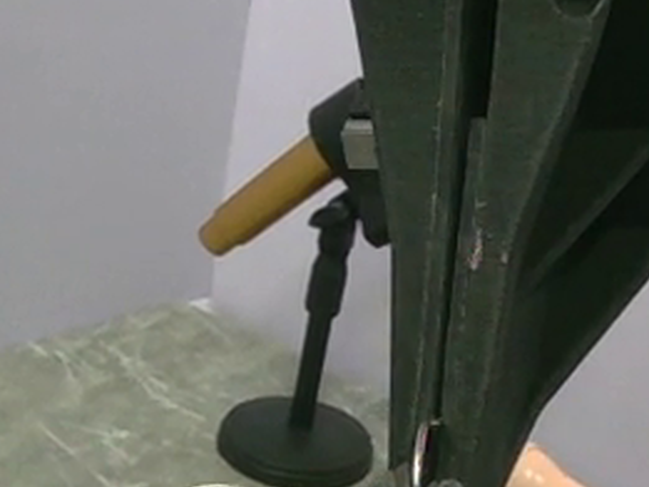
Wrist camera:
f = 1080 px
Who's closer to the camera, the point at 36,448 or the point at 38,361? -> the point at 36,448
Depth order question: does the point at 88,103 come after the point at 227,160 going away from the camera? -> no
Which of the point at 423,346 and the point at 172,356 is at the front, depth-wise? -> the point at 423,346
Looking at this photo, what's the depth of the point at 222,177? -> approx. 977 mm
